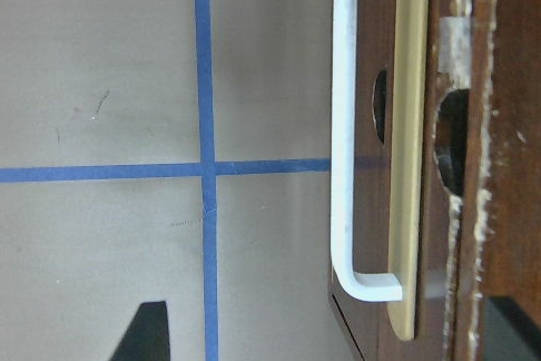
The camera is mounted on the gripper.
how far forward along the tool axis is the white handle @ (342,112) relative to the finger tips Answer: about 2.5 inches
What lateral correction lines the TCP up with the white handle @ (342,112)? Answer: right 0.5 inches
